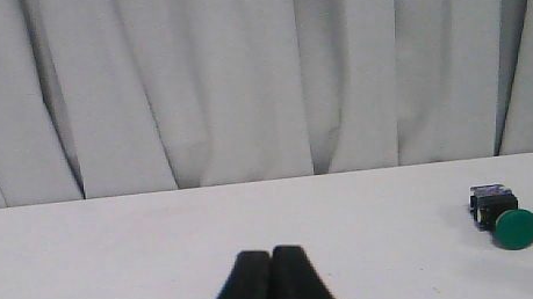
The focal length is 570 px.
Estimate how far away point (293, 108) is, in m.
0.643
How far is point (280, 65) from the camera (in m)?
0.619
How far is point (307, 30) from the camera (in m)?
0.622
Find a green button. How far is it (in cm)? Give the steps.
Position in the image: (518, 226)
Endpoints: (517, 210), (517, 248)
Apparent size = 248 - 210 = 38 px
Actual size ≈ 3.4 cm
Distance from the camera = focal length · actual size / apparent size = 570 · 3.4 / 38 = 51.0 cm
